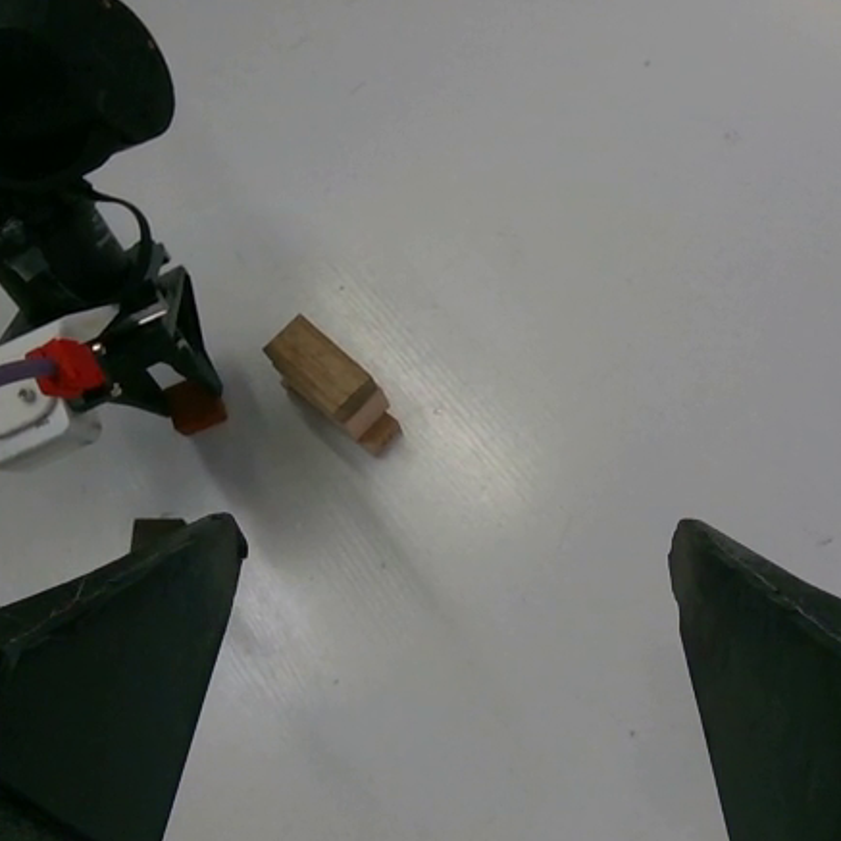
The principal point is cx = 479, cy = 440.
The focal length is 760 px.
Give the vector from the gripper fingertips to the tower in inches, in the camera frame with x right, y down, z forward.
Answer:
-3.0, -1.9, 10.2
